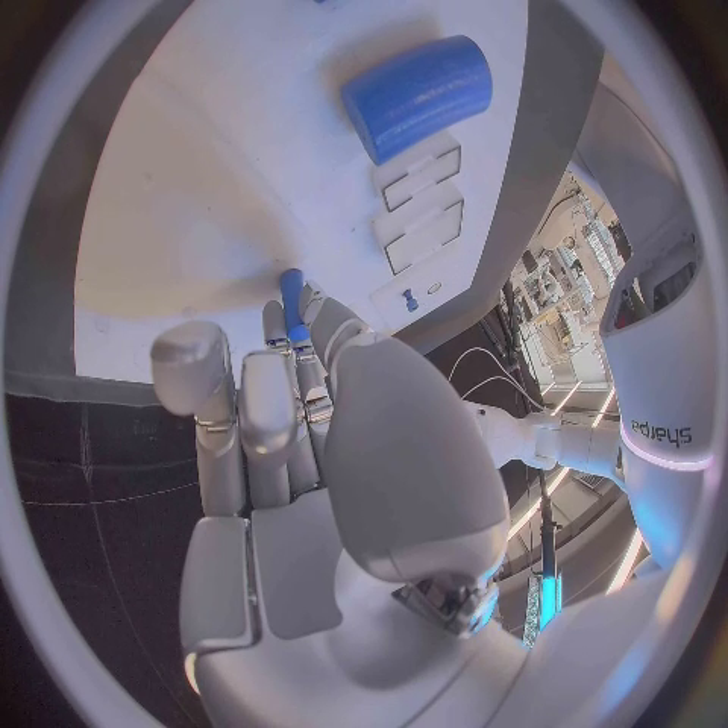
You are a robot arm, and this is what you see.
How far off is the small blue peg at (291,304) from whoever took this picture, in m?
0.127 m.
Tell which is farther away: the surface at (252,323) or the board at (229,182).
The surface at (252,323).
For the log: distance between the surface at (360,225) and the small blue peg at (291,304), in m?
0.067 m.
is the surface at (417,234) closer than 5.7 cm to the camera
No.
